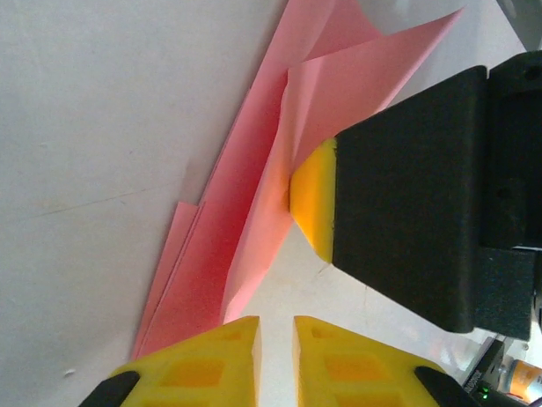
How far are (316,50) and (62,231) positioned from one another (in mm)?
104

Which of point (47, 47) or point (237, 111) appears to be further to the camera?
point (237, 111)

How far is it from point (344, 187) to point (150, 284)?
0.062 meters

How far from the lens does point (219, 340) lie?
0.249 ft

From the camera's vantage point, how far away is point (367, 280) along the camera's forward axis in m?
0.088

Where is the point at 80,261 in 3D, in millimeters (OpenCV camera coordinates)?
(-48, 14, 86)

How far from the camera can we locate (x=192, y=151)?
102mm

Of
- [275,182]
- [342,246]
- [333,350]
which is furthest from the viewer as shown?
[275,182]

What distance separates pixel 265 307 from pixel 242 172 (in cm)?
5.5

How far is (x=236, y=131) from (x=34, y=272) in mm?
67

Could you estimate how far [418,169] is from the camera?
0.080 meters

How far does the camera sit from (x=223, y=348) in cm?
7.2

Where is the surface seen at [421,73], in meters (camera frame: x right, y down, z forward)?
(0.082, -0.071, 0.188)

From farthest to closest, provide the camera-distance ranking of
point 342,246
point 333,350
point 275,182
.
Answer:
point 275,182
point 342,246
point 333,350

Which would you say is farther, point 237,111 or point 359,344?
point 237,111

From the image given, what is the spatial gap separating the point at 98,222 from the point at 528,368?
62.8cm

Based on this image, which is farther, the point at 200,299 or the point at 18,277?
the point at 200,299

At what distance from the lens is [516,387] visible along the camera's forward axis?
0.492 metres

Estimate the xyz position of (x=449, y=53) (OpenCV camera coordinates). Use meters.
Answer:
(0.107, -0.090, 0.206)

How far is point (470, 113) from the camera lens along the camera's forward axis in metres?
0.074

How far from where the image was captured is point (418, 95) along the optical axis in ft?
0.264

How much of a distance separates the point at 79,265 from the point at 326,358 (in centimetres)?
6.4

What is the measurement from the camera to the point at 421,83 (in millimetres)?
189
